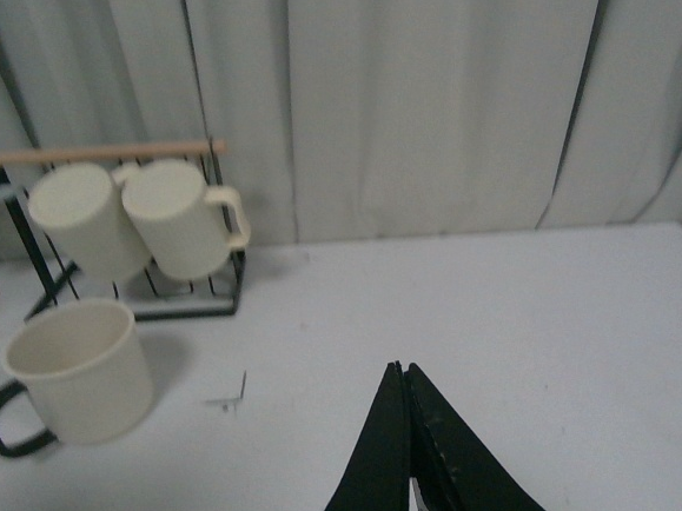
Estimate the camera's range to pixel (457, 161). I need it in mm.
~577 millimeters

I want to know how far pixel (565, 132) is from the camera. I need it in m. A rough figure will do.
~0.56 meters

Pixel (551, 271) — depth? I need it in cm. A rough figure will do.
~57 centimeters

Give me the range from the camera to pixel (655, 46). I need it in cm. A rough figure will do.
~50 centimeters

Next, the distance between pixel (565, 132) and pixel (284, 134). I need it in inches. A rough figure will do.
~13 inches

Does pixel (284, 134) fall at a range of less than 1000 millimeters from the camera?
yes

